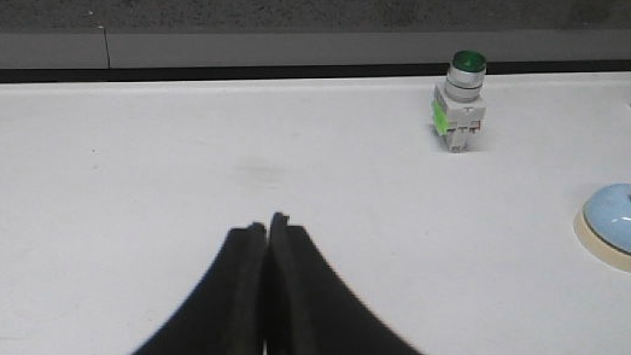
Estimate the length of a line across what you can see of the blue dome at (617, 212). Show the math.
Actual span: about 4.5 cm
Edges: (617, 184), (617, 246)
Span in pixels = 246 - 184 = 62 px
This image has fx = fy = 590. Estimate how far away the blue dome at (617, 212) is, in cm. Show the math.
Distance = focal length * actual span / span in pixels = 590 * 4.5 / 62 = 42.8 cm
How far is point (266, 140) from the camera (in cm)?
49.4
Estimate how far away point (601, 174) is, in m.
0.48
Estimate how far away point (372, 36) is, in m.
0.54
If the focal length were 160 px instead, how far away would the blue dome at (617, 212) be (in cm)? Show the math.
Distance = focal length * actual span / span in pixels = 160 * 4.5 / 62 = 11.6 cm
